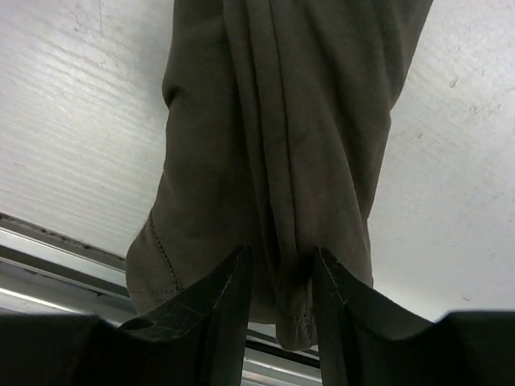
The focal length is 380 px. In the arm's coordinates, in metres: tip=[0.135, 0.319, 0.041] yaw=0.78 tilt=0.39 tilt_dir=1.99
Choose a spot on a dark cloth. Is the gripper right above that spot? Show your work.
Dark cloth: at (289, 62)
Where the gripper would land: (275, 249)
Error right in the picture: about 0.007 m
Error up in the picture: about 0.068 m
Picture right, in the arm's axes = (cos(yaw), sin(yaw)) = (cos(0.78), sin(0.78)) = (0.711, 0.703)
Picture up, in the arm's axes = (-sin(yaw), cos(yaw)) = (-0.703, 0.711)
Move = error right * picture right + error up * picture up = 0.007 * (0.711, 0.703) + 0.068 * (-0.703, 0.711) = (-0.043, 0.053) m
Target = tip + move = (0.135, 0.319) + (-0.043, 0.053) = (0.092, 0.372) m
Length of the move = sqrt((-0.043)^2 + 0.053^2) = 0.068 m
Lined up (within 0.02 m)? 0.068 >= 0.02, so no
